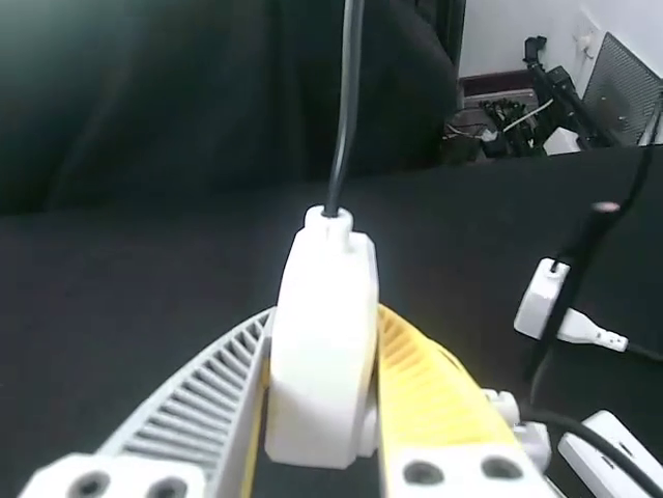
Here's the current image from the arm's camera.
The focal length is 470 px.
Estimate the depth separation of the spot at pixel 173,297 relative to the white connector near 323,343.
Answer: 25.3 centimeters
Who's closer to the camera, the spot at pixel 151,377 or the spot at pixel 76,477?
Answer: the spot at pixel 76,477
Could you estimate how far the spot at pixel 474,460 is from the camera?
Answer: 7.4 centimeters
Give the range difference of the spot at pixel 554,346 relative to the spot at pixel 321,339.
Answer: 19.0 centimeters
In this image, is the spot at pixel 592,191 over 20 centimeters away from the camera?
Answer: yep
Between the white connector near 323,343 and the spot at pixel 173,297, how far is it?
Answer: 27.8 centimeters
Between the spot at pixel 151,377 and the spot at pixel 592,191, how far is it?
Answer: 36.3 centimeters
